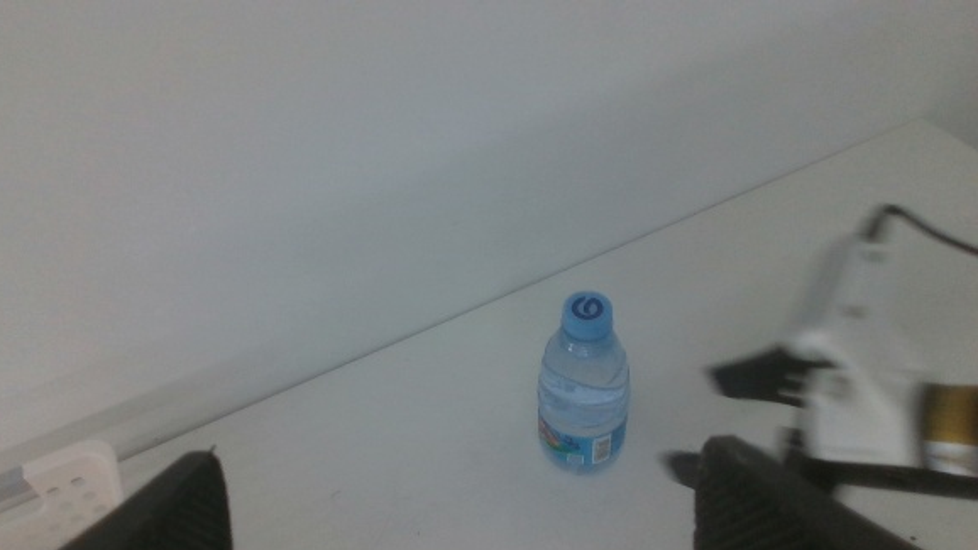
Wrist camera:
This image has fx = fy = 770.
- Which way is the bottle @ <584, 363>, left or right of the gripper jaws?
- Right.
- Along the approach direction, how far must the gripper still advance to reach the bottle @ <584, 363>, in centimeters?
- About 35.0 cm.
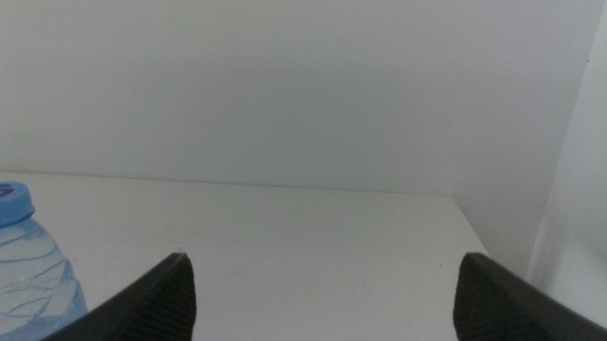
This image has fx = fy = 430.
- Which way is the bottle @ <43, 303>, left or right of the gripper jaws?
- Left.
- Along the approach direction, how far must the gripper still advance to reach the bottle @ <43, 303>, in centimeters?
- About 9.0 cm.
